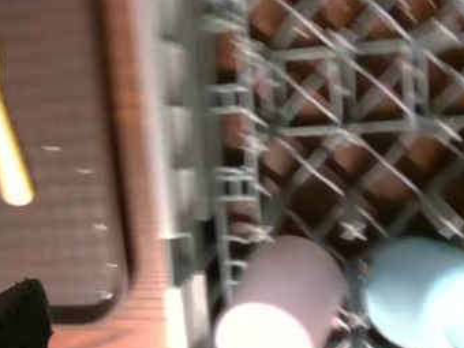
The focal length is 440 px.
The side of the gripper that the pink cup at [276, 320] is on is the right.
The camera depth at the pink cup at [276, 320] is 25.0 centimetres.
